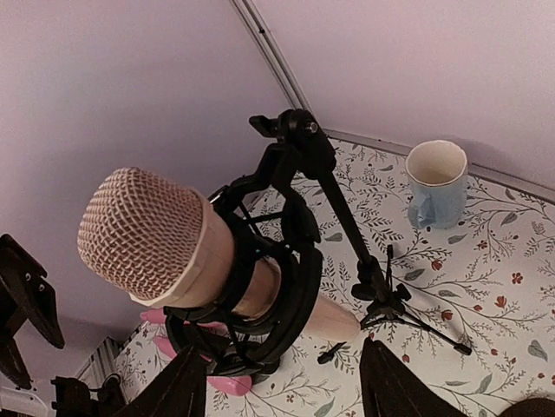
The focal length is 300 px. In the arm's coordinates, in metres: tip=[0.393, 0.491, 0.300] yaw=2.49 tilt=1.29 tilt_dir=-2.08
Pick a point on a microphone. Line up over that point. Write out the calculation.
Microphone: pixel (156, 228)
Going straight down, the gripper lands at: (396, 409)
Error right in the image ≈ -0.018 m
Error up in the image ≈ 0.028 m
Image right, in the arm's axes = (cos(yaw), sin(yaw)) = (cos(2.49), sin(2.49)) = (-0.795, 0.606)
Image up, in the arm's axes = (-sin(yaw), cos(yaw)) = (-0.606, -0.795)
Move = error right · image right + error up · image up = -0.018 · (-0.795, 0.606) + 0.028 · (-0.606, -0.795) = (-0.003, -0.033) m
Target = tip + move = (0.393, 0.491) + (-0.003, -0.033) = (0.390, 0.458) m
Length of the move = √((-0.003)² + (-0.033)²) = 0.033 m
Lined up before moving (within 0.02 m)? 0.033 ≥ 0.02, so no
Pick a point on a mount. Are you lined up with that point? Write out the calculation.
Mount: pixel (290, 277)
Going straight down, the gripper lands at: (396, 409)
Error right in the image ≈ 0.000 m
Error up in the image ≈ 0.040 m
Image right, in the arm's axes = (cos(yaw), sin(yaw)) = (cos(2.49), sin(2.49)) = (-0.795, 0.606)
Image up, in the arm's axes = (-sin(yaw), cos(yaw)) = (-0.606, -0.795)
Move = error right · image right + error up · image up = 0.000 · (-0.795, 0.606) + 0.040 · (-0.606, -0.795) = (-0.024, -0.032) m
Target = tip + move = (0.393, 0.491) + (-0.024, -0.032) = (0.369, 0.459) m
Length of the move = √((-0.024)² + (-0.032)²) = 0.040 m
Lined up (within 0.02 m)? 0.040 ≥ 0.02, so no
